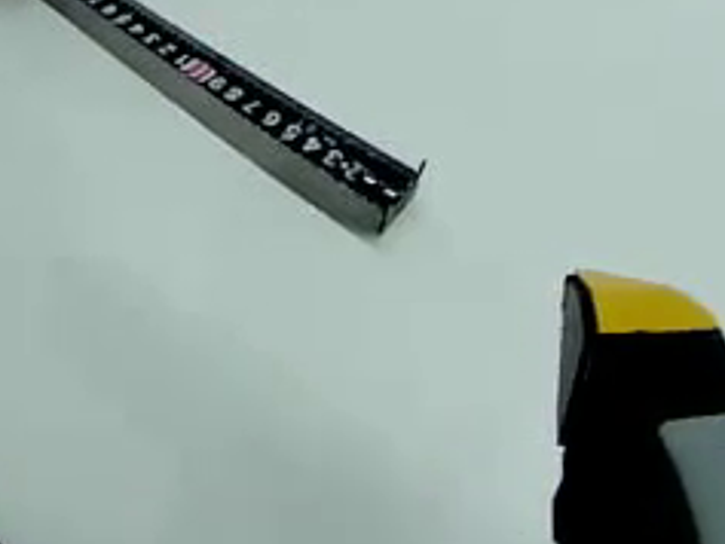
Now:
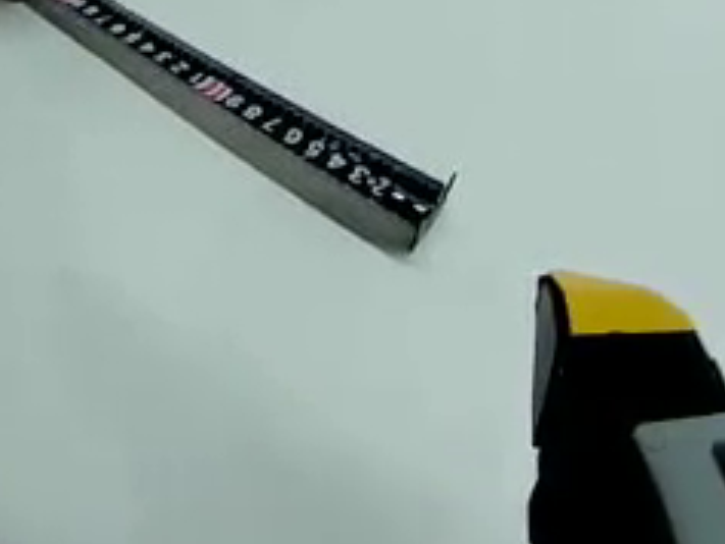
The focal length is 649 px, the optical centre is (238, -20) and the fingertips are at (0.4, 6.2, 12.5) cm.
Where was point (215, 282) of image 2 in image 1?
[194, 261]
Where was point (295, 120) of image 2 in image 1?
[273, 103]
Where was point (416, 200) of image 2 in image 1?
[386, 185]
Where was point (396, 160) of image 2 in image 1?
[368, 145]
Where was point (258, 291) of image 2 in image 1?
[235, 271]
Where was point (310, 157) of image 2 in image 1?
[287, 140]
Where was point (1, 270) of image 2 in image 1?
out of view
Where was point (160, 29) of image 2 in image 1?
[149, 10]
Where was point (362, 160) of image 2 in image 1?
[336, 144]
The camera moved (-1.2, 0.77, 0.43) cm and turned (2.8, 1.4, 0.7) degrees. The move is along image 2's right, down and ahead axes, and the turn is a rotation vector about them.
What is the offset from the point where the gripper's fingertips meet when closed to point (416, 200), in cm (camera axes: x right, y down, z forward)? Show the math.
In image 1: (386, 185)
Lens distortion: too large to triangulate
Depth: about 21.2 cm
Right of the camera: about 6.2 cm
Down from the camera: about 7.7 cm
From the fingertips = (right, down, depth) - fingertips = (6.2, 7.7, 21.2) - (0.4, 6.2, 12.5) = (5.8, 1.5, 8.7) cm
Would closing now pinch that exact spot? no
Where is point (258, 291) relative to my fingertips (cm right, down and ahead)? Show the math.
In image 1: (235, 271)
Lens distortion: too large to triangulate
Depth: about 20.4 cm
Right of the camera: about 0.7 cm
Down from the camera: about 10.7 cm
From the fingertips = (right, down, depth) - fingertips = (0.7, 10.7, 20.4) - (0.4, 6.2, 12.5) = (0.3, 4.5, 7.9) cm
Would closing now pinch that exact spot? no
